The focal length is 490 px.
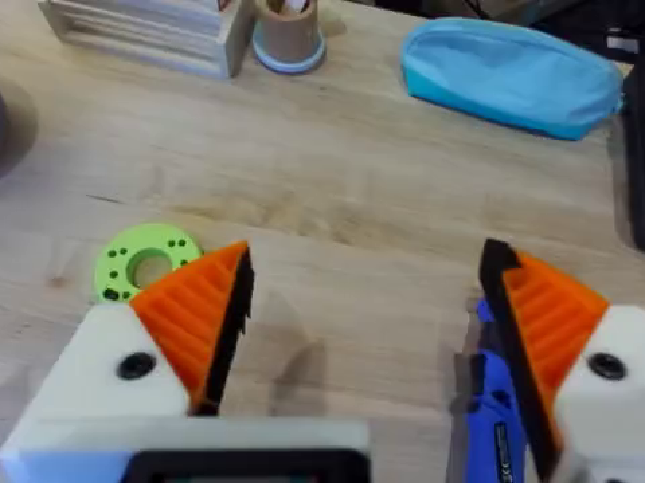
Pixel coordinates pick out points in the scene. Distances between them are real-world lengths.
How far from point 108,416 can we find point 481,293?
0.391m

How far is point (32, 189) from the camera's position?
18.60 inches

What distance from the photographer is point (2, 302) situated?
0.433 metres

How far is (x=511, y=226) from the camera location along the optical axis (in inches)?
19.40

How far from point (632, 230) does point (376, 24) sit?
371mm

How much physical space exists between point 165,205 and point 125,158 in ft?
0.214

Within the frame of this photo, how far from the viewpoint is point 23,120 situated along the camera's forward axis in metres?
0.499

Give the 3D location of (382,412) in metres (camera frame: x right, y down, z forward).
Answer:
(0.051, 0.146, 0.418)

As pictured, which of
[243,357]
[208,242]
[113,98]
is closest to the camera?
[243,357]

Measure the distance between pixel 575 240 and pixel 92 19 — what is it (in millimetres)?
547

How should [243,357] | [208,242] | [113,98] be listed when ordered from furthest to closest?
[113,98], [208,242], [243,357]

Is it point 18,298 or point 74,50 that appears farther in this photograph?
point 74,50

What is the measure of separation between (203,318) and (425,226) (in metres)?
0.348

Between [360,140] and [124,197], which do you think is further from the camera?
[360,140]

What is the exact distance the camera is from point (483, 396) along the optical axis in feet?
1.300

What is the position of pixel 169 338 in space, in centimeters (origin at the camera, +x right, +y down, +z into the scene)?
(-5.0, 3.2, 16.7)

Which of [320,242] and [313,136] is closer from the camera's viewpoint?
[320,242]

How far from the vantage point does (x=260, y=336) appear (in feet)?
1.430

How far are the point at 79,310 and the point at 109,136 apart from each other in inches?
6.89

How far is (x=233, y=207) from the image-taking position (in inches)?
18.88

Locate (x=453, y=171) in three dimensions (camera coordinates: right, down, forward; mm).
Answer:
(139, -75, 512)

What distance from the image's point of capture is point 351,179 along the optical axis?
50.0 cm

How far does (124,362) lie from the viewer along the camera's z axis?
0.152m
